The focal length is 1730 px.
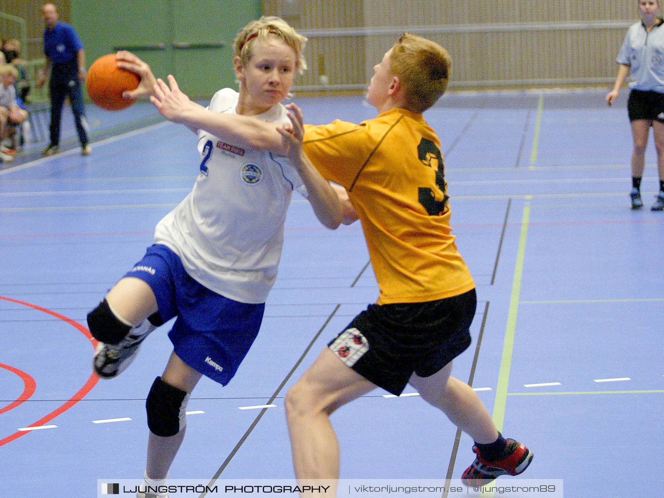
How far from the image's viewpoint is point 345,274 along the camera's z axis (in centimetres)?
1231

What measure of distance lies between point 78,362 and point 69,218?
845 cm

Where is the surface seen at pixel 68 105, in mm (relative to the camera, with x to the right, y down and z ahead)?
(-7255, -3951, 47554)

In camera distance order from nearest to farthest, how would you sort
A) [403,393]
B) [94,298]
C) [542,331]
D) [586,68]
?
[403,393] → [542,331] → [94,298] → [586,68]

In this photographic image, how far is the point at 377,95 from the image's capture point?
5.28 m

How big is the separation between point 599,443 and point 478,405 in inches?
41.2

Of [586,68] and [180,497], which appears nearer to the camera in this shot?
[180,497]

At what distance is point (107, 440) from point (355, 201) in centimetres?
225

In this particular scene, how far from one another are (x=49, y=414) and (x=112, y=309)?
2496 millimetres

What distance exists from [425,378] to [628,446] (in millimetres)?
1513

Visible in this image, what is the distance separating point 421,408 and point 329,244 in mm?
6977

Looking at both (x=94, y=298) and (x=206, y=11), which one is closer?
(x=94, y=298)

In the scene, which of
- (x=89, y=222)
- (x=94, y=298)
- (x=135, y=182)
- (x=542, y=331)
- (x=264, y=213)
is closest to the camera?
(x=264, y=213)

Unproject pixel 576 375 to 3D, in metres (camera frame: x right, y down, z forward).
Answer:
(1.15, 0.60, 8.16)

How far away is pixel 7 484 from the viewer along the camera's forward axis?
6.28 m

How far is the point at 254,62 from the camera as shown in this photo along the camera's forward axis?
17.7 feet

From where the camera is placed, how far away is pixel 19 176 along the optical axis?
22620 mm

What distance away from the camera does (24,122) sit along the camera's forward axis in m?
27.5

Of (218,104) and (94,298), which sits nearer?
(218,104)

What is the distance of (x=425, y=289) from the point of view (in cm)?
504

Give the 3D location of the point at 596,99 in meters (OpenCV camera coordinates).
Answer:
(6.24, -3.53, 40.66)

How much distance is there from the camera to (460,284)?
520cm

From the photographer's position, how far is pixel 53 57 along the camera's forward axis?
982 inches
